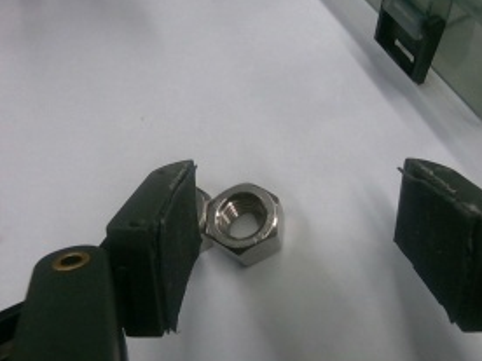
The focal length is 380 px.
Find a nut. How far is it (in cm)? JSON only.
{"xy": [245, 199], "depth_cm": 11.2}
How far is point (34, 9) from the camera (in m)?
0.206
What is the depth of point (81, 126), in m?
0.155
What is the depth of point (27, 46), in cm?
19.1
